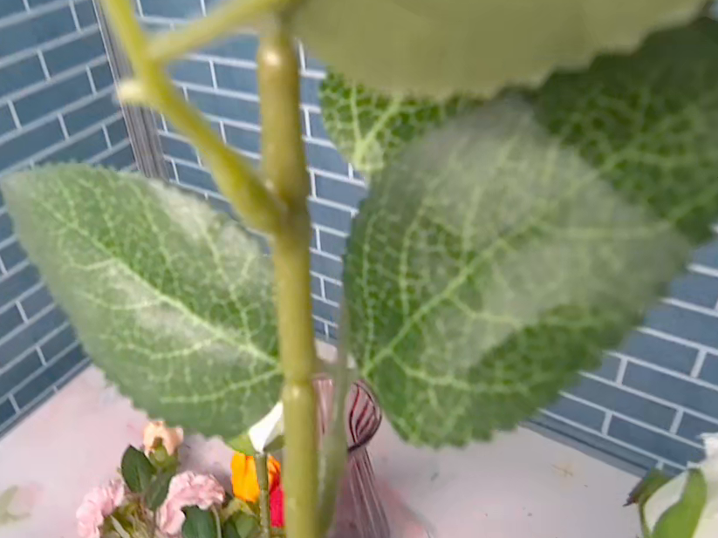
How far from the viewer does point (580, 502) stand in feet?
2.28

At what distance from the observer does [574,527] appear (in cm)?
67.2

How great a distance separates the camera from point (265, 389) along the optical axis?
0.08 metres

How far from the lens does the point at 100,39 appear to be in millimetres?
817

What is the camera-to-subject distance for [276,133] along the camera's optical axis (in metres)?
0.07

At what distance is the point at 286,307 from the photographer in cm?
7.6

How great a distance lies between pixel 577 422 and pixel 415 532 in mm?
246

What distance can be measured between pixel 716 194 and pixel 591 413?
74.4 centimetres

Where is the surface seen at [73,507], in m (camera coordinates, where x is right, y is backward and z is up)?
(-0.351, -0.685, -0.273)

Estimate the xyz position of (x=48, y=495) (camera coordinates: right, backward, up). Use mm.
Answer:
(-391, -696, -266)

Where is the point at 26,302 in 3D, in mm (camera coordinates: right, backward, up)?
(-489, -812, -47)

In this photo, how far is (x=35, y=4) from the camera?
0.72m

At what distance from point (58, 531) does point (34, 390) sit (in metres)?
0.28

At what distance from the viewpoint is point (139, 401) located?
86mm

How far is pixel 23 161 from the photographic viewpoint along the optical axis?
2.483 ft
